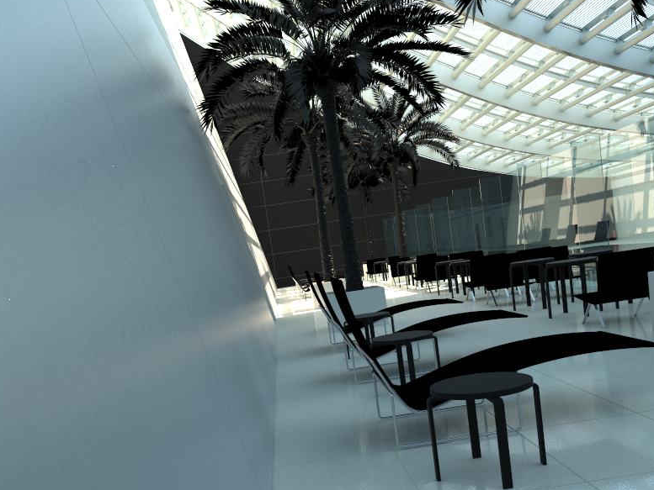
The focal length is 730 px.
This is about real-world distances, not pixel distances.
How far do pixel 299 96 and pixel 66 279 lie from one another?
401 inches

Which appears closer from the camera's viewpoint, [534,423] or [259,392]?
[534,423]

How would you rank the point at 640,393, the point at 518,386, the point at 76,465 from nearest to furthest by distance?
the point at 76,465 < the point at 518,386 < the point at 640,393

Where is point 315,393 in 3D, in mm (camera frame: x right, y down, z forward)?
(-114, 1451, 7050)

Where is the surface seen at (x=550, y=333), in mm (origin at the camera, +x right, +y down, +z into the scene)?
(2724, 1082, 8954)

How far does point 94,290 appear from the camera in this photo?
6.75ft

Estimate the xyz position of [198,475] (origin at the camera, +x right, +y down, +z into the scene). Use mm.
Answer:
(-437, 777, 2397)

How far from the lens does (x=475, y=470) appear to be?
4.04 m

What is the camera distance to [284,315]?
1803 cm

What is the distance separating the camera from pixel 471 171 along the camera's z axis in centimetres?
3847

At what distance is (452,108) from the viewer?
29.4 meters

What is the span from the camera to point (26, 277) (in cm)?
155

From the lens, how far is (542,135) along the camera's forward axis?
3006 cm

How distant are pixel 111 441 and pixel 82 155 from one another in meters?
1.32

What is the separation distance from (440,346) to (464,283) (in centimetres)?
648

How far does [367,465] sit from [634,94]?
828 inches

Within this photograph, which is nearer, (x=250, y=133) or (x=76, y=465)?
(x=76, y=465)

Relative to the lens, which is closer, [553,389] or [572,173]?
[553,389]

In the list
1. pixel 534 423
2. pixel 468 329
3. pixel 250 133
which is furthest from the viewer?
pixel 250 133

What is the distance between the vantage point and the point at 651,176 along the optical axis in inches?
446

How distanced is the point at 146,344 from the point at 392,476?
2.20 m

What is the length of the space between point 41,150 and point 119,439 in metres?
0.89

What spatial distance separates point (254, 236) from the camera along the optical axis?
29732mm
